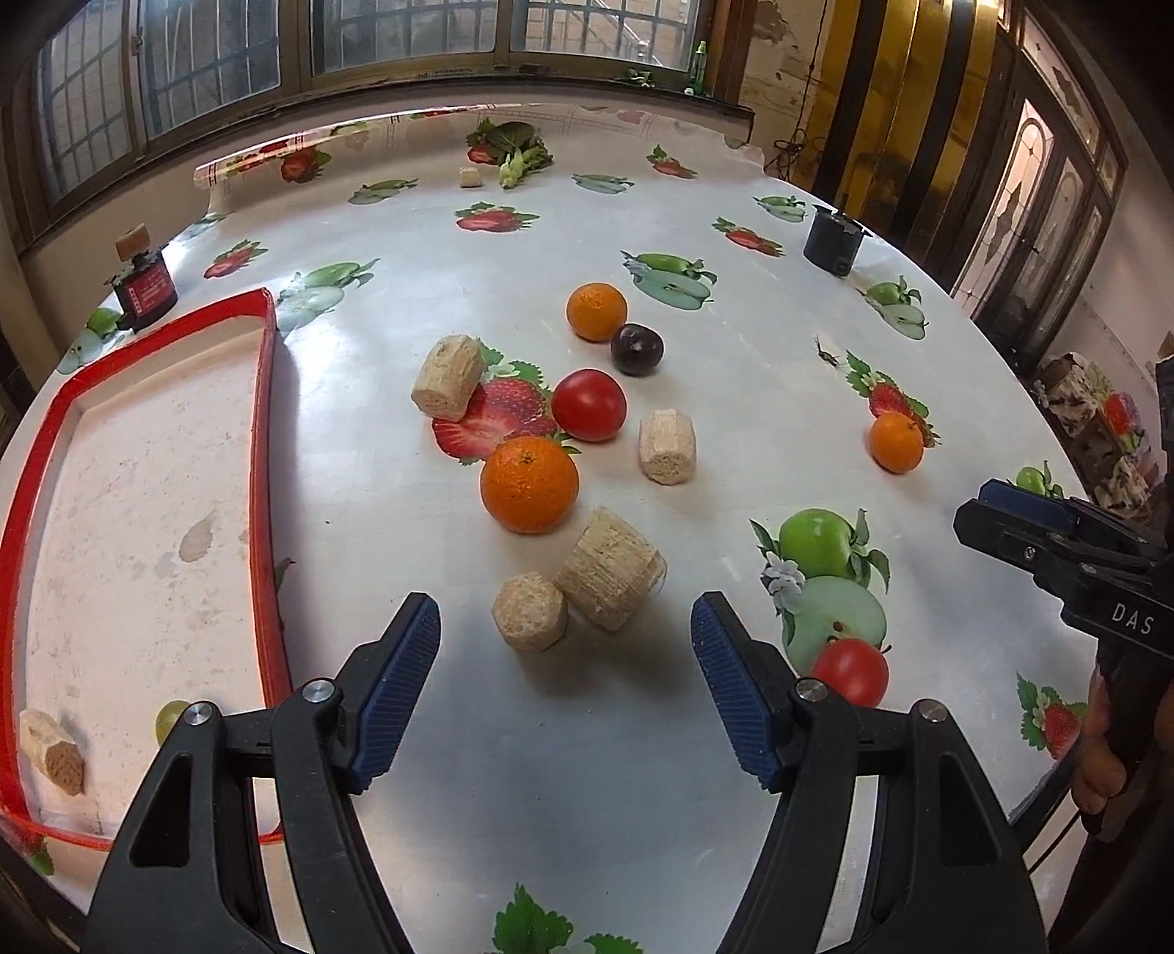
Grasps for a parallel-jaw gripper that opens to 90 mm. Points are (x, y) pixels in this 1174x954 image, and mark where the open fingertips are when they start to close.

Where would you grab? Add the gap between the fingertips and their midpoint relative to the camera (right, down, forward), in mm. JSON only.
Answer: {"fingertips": [[465, 487], [594, 498]], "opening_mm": 51, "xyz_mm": [-13, 4, 176]}

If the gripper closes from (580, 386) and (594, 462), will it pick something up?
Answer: Yes

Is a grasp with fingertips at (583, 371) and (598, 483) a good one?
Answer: Yes

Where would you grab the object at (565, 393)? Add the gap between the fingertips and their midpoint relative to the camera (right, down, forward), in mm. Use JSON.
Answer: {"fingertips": [[533, 436], [633, 402]], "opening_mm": 53, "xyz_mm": [10, -29, 205]}

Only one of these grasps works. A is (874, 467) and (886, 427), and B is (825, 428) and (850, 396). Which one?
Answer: A

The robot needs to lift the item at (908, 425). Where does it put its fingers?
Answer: [[861, 407], [918, 500]]

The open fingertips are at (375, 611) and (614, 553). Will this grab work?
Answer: No

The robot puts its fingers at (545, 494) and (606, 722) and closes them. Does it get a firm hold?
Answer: No

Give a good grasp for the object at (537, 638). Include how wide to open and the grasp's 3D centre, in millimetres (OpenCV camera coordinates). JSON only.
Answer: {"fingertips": [[533, 548], [621, 670]], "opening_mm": 53, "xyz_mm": [4, 43, 149]}

